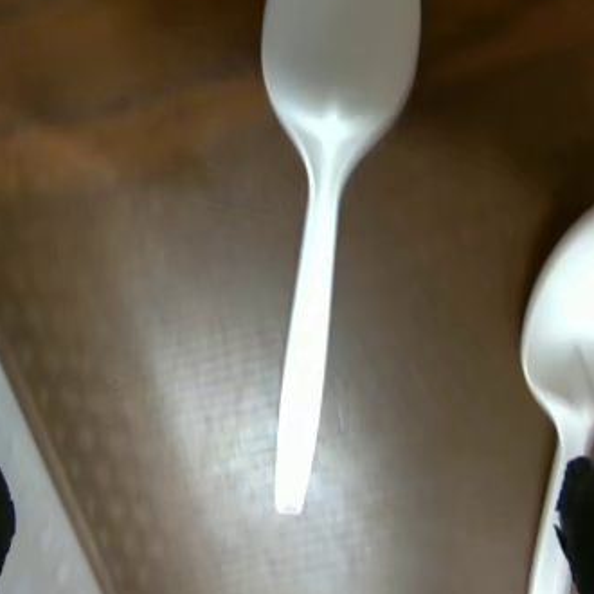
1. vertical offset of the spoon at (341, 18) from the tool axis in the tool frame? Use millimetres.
Up by 73 millimetres
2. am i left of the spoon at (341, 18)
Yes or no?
Yes
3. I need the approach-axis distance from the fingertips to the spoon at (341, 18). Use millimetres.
~82 millimetres
